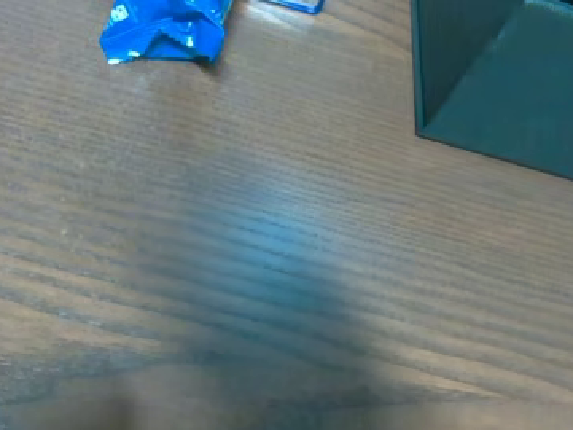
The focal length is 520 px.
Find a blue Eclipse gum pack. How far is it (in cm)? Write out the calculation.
Location: (161, 27)
Edge pixels: (104, 30), (223, 30)
Apparent span = 223 - 104 = 119 px
Physical span ≈ 5.3 cm
Depth = focal length * physical span / apparent span = 520 * 5.3 / 119 = 23.2 cm
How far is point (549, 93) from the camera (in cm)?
22.1
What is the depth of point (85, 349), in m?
0.174
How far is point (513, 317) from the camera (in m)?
0.224
